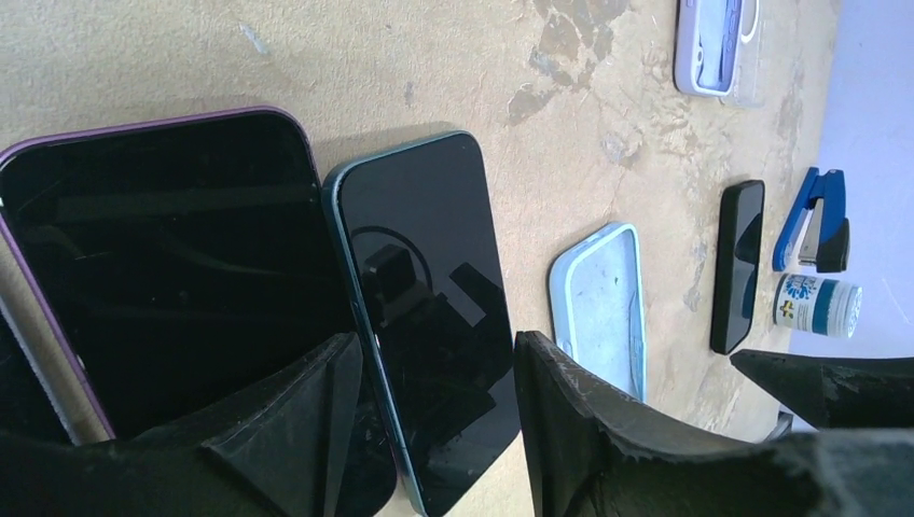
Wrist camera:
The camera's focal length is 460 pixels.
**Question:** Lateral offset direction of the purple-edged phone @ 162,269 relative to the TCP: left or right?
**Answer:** Left

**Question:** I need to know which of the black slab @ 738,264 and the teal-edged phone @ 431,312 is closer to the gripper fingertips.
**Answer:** The teal-edged phone

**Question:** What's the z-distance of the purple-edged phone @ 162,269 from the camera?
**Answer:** 4.5 inches

